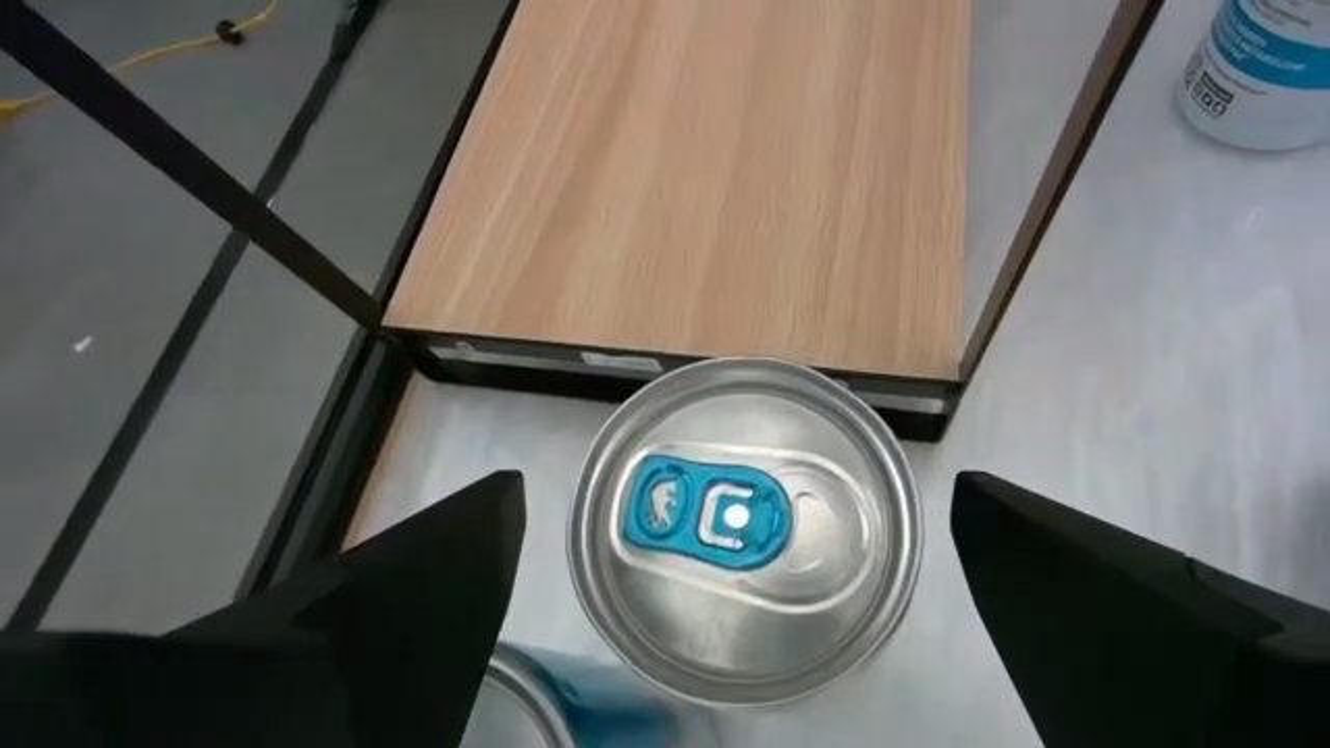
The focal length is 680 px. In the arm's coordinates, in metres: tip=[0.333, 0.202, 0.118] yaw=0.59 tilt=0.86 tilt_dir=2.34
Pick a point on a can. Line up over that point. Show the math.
Can: at (1254, 92)
Going straight down, the gripper lands at: (781, 616)
Offset right in the image ≈ 0.181 m
Offset up in the image ≈ 0.164 m
Image right, in the arm's axes = (cos(yaw), sin(yaw)) = (cos(0.59), sin(0.59)) = (0.831, 0.556)
Image up, in the arm's axes = (-sin(yaw), cos(yaw)) = (-0.556, 0.831)
Move = offset right × image right + offset up × image up = 0.181 × (0.831, 0.556) + 0.164 × (-0.556, 0.831) = (0.059, 0.237) m
New position = tip + move = (0.333, 0.202) + (0.059, 0.237) = (0.392, 0.439) m
Distance to move = √(0.059² + 0.237²) = 0.244 m
Lined up before the move (within 0.02 m)? 0.244 ≥ 0.02, so no
